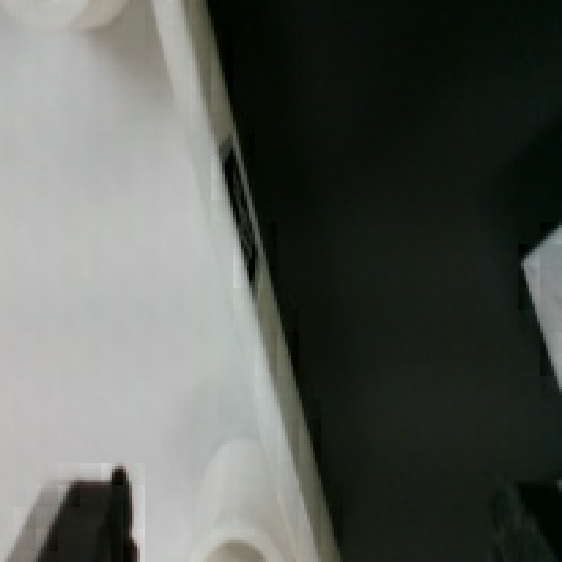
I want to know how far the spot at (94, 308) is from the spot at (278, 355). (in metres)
around 0.058 m
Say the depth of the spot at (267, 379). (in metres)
around 0.113 m
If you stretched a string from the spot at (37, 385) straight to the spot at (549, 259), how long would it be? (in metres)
around 0.164 m
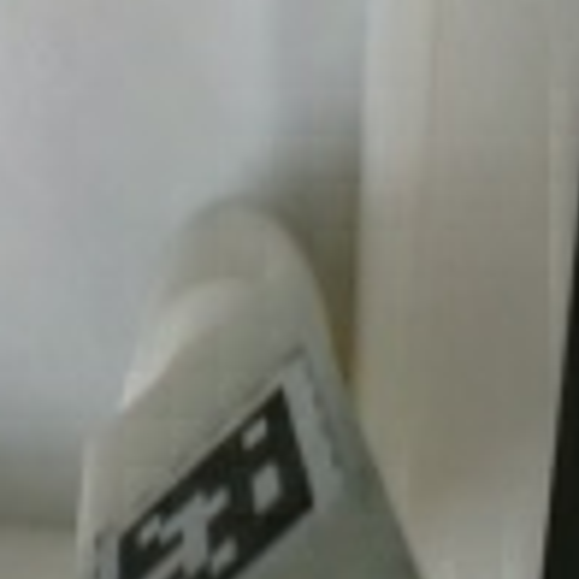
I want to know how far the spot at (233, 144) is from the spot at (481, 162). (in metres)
around 0.044 m
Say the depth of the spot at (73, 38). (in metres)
around 0.155 m
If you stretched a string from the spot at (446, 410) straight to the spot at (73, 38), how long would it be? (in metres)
around 0.069 m
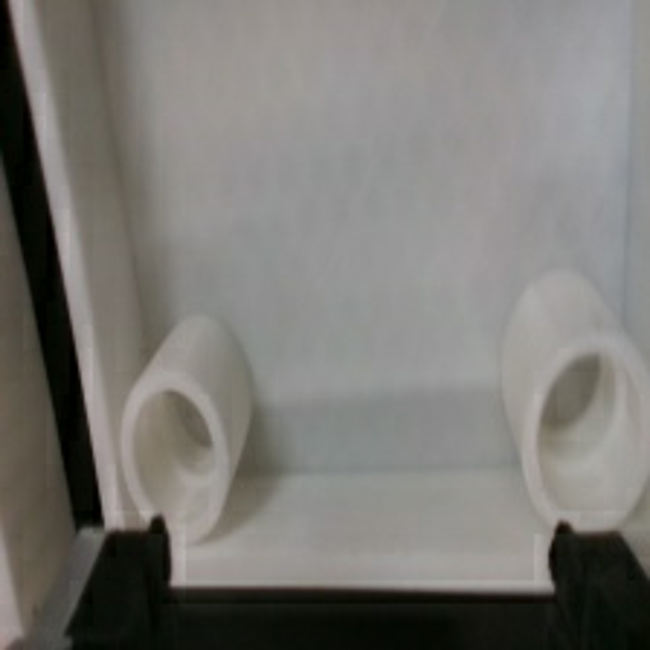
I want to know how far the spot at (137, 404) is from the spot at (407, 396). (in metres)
around 0.081 m
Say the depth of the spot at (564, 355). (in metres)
around 0.112 m
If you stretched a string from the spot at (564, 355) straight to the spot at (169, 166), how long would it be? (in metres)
around 0.115 m
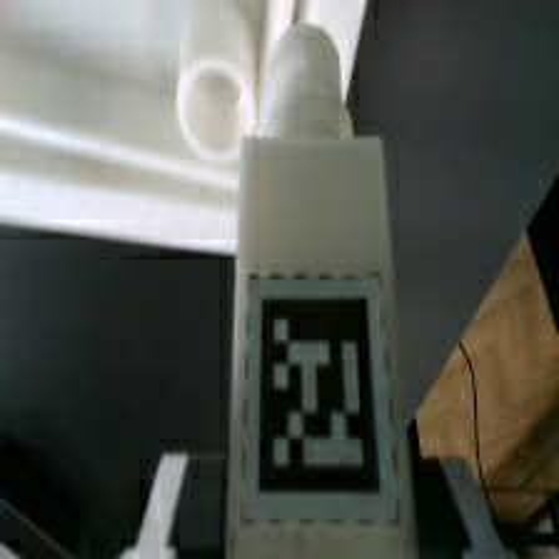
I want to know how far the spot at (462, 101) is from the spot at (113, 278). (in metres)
around 0.213 m
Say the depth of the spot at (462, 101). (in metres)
around 0.206 m
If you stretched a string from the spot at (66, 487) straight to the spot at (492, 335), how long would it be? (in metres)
around 1.729 m
